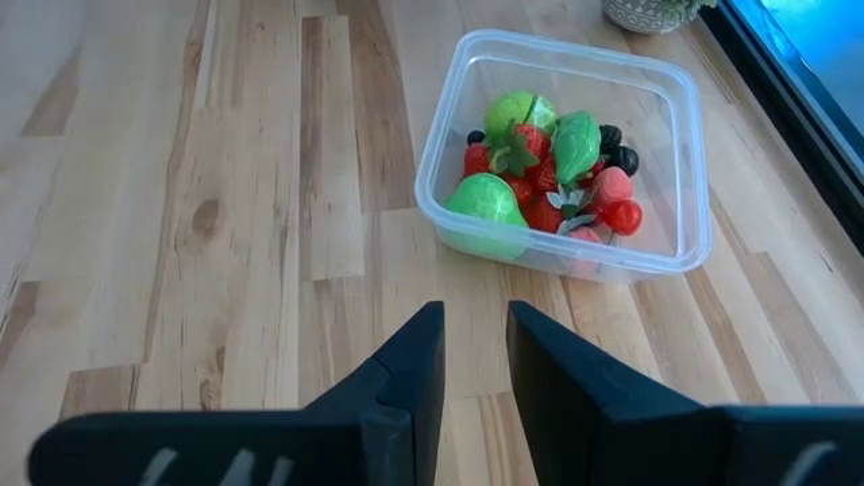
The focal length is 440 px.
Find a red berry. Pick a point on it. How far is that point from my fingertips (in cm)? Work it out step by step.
Where the fingertips would meet: at (479, 320), depth: about 10.9 cm
Red berry: at (623, 213), depth: about 30.4 cm
Ahead = object depth - fingertip depth = 30.4 - 10.9 = 19.5 cm
Right of the fingertips: about 11.8 cm
Down from the fingertips: about -4.1 cm
Total distance = sqrt(ahead^2 + right^2 + down^2) = sqrt(19.5^2 + 11.8^2 + (-4.1)^2) = 23.2 cm
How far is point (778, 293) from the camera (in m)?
0.306
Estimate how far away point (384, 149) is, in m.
0.339
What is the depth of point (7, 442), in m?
0.231
